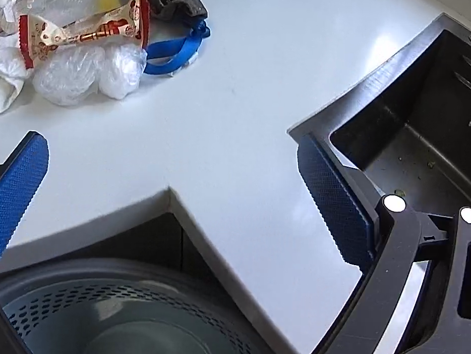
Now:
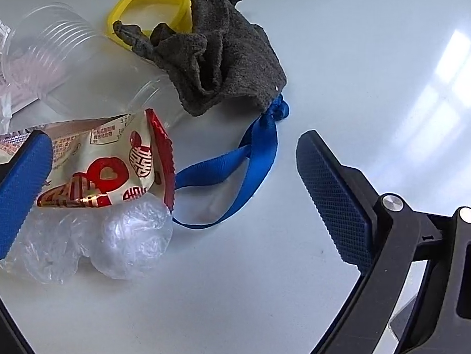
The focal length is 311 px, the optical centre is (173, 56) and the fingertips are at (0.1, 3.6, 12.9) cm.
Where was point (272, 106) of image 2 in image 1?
[199, 25]
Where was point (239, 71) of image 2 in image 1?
out of view
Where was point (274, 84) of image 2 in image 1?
[198, 6]
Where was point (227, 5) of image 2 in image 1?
out of view
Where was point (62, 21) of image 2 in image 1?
out of view
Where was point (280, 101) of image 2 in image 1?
[204, 25]
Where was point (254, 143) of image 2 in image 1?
[189, 37]
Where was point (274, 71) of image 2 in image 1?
[199, 3]
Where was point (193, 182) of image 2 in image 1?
[156, 52]
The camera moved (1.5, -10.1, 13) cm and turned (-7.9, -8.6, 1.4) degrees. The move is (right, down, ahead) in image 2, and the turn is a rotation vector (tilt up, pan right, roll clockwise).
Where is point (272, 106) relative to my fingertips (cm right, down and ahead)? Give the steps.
Same point in image 1: (199, 25)
Lens distortion: small
With the camera's turn undone = (199, 25) rotated by (7.9, 8.6, -1.4) degrees = (247, -22)
Shift in y = -22 - 106 = -128 px
Pixels from centre = -22 - 56 = -78 px
Depth = (focal length * move down - pixels from centre * move ahead) / shift = (311 * (-10.1) - (-78) * 13) / (-128) = (-3141.1 - (-1014)) / (-128) = -2127.1 / (-128) = 16.6 cm
Right of the camera: about 5.5 cm
Down from the camera: about 2.8 cm
Offset = (right, down, depth) - fingertips = (5.5, 2.8, 16.6) - (0.1, 3.6, 12.9) = (5.4, -0.8, 3.7) cm
Would the fingertips close on that exact spot? no
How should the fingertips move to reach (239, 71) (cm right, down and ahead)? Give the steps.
Same point in image 1: out of view, so can't triangulate
Estimated depth: about 14.0 cm
Right of the camera = (x - centre x) * depth / focal length = (239 - 173) * 14.0 / 311 = 3.0 cm
Down from the camera = (y - centre y) * depth / focal length = (71 - 56) * 14.0 / 311 = 0.7 cm
Offset = (right, down, depth) - fingertips = (3.0, 0.7, 14.0) - (0.1, 3.6, 12.9) = (2.9, -2.9, 1.1) cm
Would the fingertips close on that exact spot? no
